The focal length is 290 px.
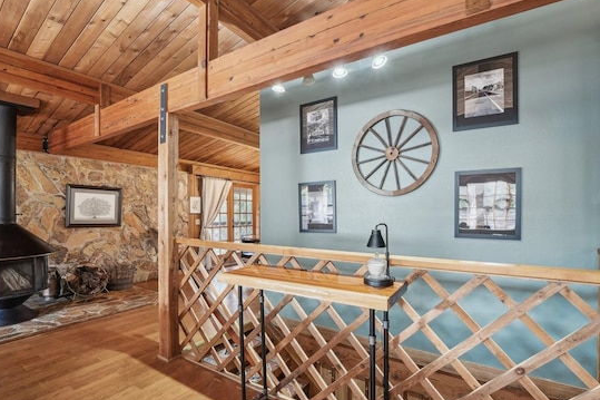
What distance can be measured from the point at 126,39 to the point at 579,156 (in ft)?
12.7

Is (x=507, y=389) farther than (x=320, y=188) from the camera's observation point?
No

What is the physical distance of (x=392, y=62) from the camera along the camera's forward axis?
2685 millimetres

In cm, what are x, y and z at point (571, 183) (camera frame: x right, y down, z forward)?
(188, -11, 202)

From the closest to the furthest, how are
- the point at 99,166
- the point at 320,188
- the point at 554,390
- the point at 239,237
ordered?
1. the point at 554,390
2. the point at 320,188
3. the point at 99,166
4. the point at 239,237

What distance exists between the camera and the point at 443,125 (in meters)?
2.44

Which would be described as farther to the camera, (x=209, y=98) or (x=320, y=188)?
(x=320, y=188)

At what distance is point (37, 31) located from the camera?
8.65 ft

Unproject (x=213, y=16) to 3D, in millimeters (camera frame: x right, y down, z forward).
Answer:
(-648, -1358, 2199)

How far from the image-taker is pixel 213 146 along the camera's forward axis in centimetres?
555

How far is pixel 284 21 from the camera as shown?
108 inches

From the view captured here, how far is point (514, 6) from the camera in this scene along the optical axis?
46.2 inches

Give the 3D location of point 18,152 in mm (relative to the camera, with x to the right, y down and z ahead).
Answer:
(-3829, -642, 3907)

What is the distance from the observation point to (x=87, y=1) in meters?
2.40

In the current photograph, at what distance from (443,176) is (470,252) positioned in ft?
2.12

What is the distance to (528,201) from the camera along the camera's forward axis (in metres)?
2.13

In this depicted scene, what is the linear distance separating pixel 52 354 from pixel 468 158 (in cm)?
380

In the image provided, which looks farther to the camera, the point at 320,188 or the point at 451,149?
the point at 320,188

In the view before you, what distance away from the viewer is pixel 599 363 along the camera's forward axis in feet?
6.24

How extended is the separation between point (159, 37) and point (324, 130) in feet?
5.97

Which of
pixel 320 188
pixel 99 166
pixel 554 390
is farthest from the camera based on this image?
pixel 99 166

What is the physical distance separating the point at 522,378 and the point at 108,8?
3.72 m

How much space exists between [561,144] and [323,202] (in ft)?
6.24
